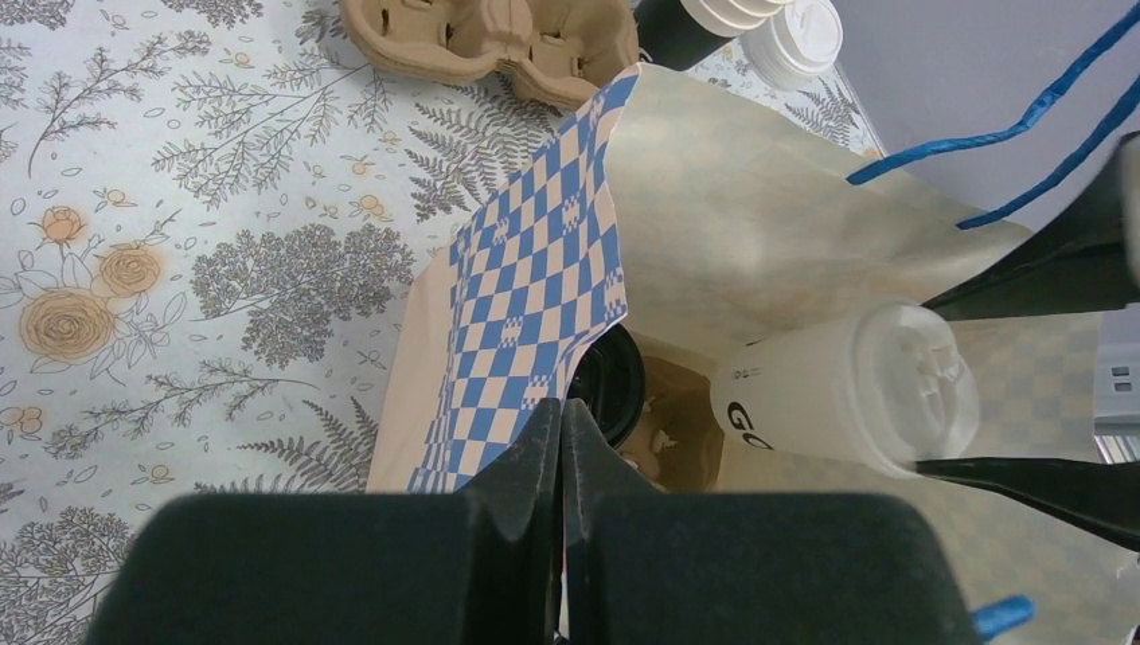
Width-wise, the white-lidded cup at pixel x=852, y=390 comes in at 0.067 meters.
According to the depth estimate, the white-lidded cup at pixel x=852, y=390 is 0.255 meters from the camera.
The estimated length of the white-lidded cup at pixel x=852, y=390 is 0.122 meters.
